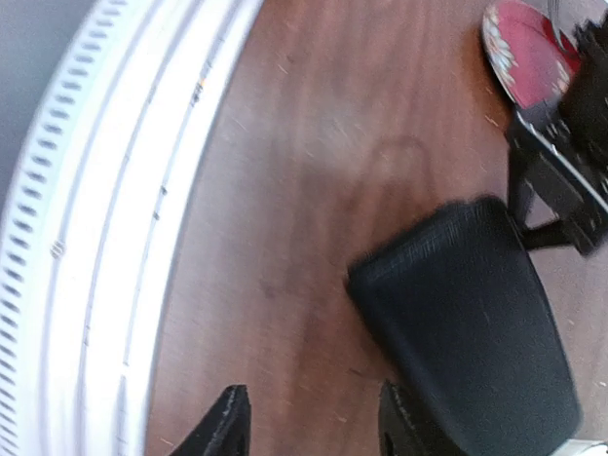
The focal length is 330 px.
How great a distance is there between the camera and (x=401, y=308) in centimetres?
17.0

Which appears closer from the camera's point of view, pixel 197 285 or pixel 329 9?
pixel 197 285

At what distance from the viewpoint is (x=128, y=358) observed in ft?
0.553

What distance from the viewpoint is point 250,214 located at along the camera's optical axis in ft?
0.614

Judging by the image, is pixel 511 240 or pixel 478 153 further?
pixel 478 153

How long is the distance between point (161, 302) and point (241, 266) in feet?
0.171

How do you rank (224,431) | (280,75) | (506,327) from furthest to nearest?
(280,75)
(506,327)
(224,431)

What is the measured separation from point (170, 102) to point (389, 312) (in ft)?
0.591

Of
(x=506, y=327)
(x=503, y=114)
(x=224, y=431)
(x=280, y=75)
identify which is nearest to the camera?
(x=224, y=431)

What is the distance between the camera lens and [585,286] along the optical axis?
22.0cm

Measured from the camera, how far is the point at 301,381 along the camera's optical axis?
0.182 metres

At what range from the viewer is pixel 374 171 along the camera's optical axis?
0.657 feet

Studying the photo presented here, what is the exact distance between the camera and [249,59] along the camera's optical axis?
0.646 feet

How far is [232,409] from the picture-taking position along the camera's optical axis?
0.077 metres

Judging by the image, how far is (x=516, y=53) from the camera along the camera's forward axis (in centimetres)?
22.5

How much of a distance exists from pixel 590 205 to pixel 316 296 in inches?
5.81

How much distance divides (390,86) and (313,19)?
0.076m

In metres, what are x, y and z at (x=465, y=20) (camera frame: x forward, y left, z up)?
(0.229, -0.143, 0.184)

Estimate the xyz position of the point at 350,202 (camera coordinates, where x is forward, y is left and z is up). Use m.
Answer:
(0.196, -0.028, 0.015)

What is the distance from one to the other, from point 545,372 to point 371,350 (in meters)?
0.126

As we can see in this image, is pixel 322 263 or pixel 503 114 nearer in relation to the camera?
pixel 322 263

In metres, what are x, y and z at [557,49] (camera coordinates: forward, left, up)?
(0.237, -0.264, 0.185)

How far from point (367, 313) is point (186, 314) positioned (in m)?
0.102
